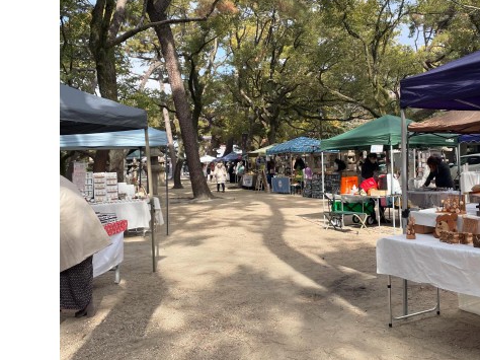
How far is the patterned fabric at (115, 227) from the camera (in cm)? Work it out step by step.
Opposite edges: (104, 229), (127, 221)
Physical size: about 31.5 cm
Size in the image = sqrt((127 - 104)^2 + (229 - 221)^2) = 24 px
Focal length: about 480 px
Distance from the camera = focal length * physical size / size in the image = 480 * 31.5 / 24 = 630.0 cm
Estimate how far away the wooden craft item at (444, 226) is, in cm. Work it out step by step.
Opposite edges: (439, 214), (439, 237)
Physical size: about 20.1 cm
Size in the image = 237 - 214 = 23 px
Distance from the camera = focal length * physical size / size in the image = 480 * 20.1 / 23 = 419.5 cm
